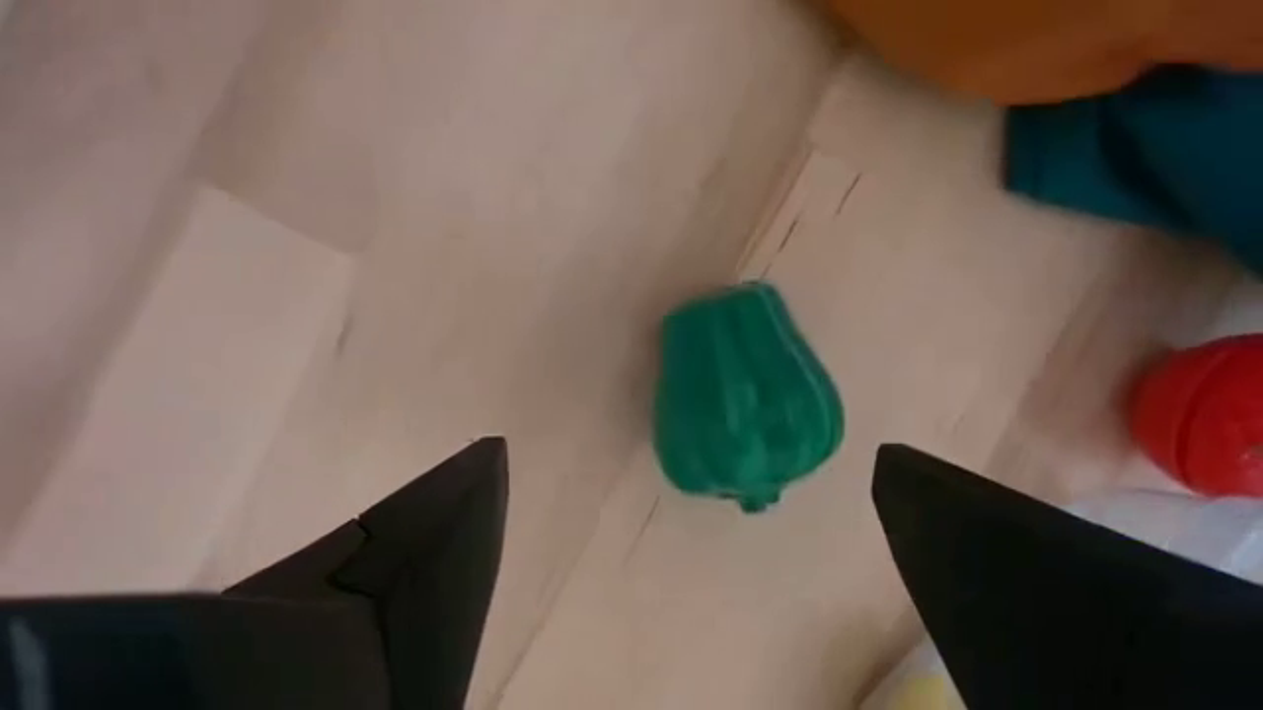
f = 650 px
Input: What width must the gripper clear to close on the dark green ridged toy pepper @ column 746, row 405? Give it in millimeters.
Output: approximately 48 millimeters
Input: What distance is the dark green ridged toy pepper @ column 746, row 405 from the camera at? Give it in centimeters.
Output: approximately 15.8 centimeters
